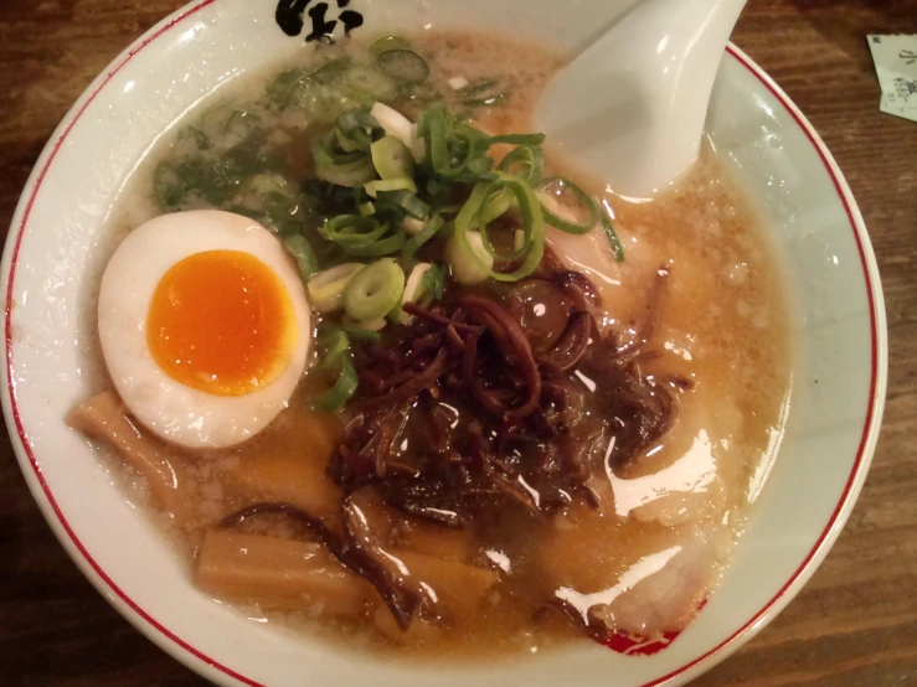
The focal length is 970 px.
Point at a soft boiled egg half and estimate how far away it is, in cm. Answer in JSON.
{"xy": [202, 327], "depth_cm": 21.2}
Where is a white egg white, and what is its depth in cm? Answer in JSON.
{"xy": [130, 329], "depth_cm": 21.1}
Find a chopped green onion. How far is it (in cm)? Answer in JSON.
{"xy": [526, 221], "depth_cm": 22.5}
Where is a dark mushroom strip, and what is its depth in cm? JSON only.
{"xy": [341, 554], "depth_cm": 20.8}
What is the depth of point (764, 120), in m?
0.251
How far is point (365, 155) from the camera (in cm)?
23.0
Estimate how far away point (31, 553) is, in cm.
21.4
